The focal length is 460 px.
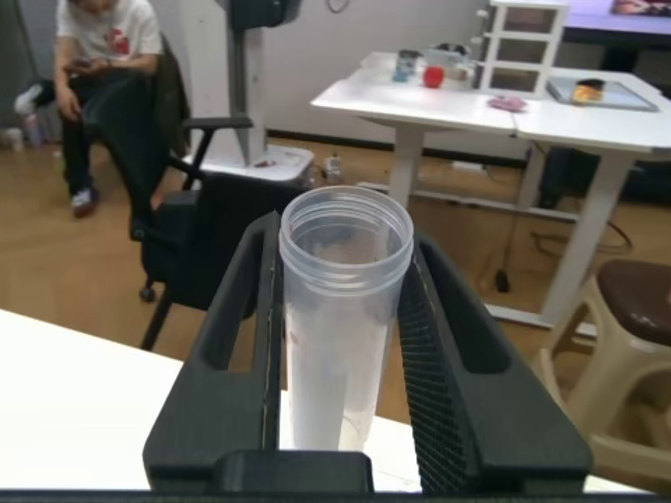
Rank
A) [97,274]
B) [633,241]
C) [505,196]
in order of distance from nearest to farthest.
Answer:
[97,274] → [633,241] → [505,196]

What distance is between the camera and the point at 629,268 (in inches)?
45.07

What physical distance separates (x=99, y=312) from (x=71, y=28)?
1.450m

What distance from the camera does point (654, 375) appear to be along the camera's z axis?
1.323 metres

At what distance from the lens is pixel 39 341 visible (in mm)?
473

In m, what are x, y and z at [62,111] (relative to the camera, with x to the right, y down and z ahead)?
(-1.235, -0.636, 1.958)

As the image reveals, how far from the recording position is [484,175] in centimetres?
287.5

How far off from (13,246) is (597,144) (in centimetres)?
220.8

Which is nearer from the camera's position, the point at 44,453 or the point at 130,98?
the point at 44,453

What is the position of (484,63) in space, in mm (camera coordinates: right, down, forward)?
(502, -639, 1582)

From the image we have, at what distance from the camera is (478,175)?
287.0 centimetres

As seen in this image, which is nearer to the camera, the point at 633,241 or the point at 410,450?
the point at 410,450

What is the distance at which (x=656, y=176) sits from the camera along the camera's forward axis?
8.500ft

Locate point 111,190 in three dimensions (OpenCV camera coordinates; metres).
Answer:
(-1.225, -0.332, 2.387)

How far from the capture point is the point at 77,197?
2119 millimetres

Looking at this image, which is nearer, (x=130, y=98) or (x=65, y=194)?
(x=130, y=98)

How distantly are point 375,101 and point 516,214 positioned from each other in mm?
1287

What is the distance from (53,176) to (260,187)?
7.269 ft

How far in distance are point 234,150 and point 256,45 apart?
0.458 m

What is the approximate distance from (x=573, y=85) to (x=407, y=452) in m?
1.708

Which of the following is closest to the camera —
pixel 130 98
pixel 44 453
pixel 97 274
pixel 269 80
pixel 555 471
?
pixel 555 471

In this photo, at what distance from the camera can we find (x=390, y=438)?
0.408 meters

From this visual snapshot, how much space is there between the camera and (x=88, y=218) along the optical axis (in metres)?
2.121
